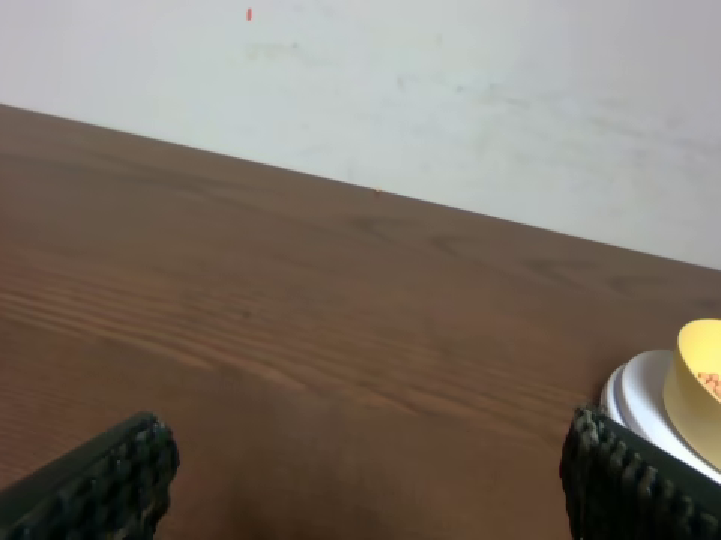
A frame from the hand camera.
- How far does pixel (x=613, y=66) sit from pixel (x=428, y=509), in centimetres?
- 48.8 centimetres
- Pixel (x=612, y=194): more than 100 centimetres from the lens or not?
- no
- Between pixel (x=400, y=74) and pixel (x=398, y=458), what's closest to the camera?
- pixel (x=398, y=458)
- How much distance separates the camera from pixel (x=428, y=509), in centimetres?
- 26.1 centimetres
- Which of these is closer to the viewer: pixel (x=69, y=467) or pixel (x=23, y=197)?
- pixel (x=69, y=467)
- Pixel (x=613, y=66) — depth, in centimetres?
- 51.2 centimetres
